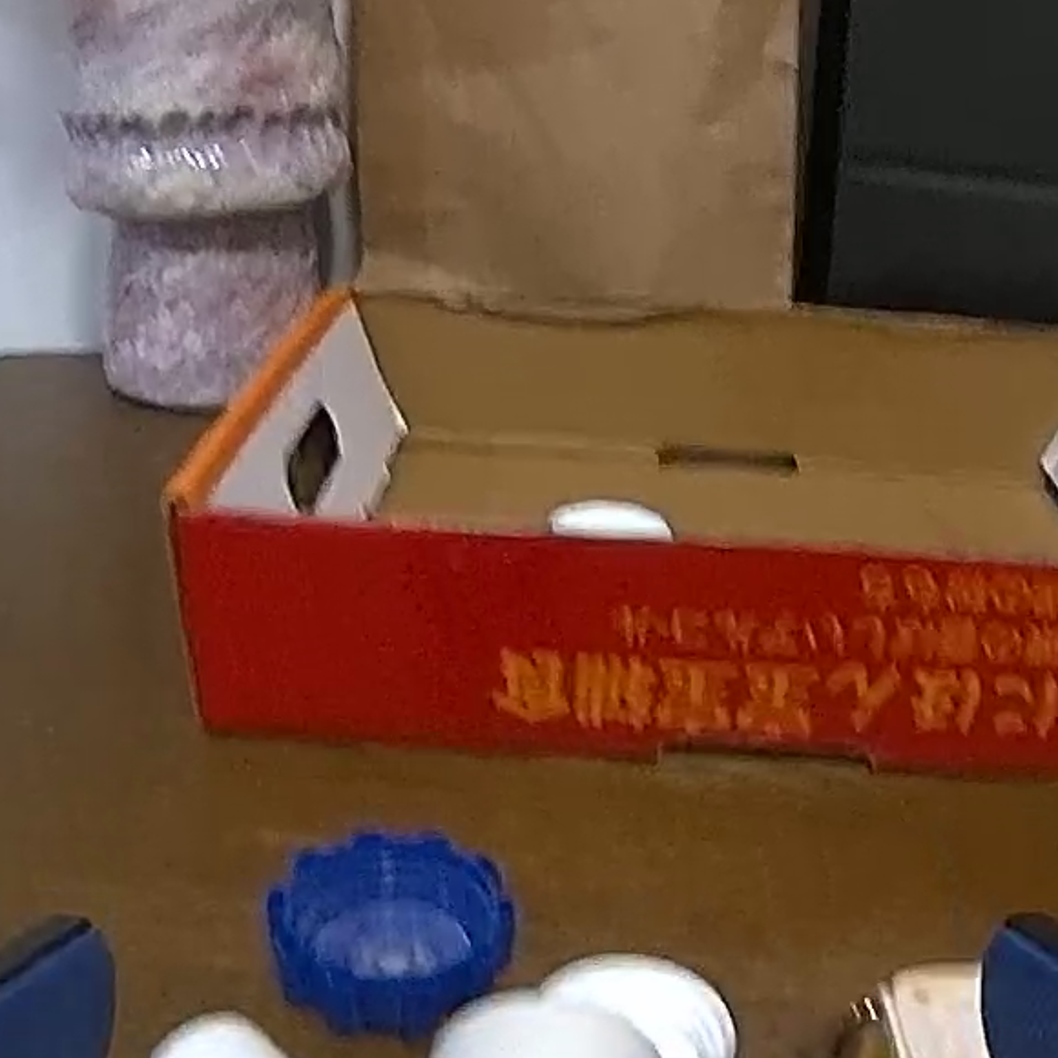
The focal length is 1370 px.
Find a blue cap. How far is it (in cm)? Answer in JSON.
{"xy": [391, 925], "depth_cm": 29.1}
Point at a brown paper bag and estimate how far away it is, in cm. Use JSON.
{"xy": [573, 11], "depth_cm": 57.0}
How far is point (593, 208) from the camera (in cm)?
59.8
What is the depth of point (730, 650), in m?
0.355
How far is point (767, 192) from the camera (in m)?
0.591
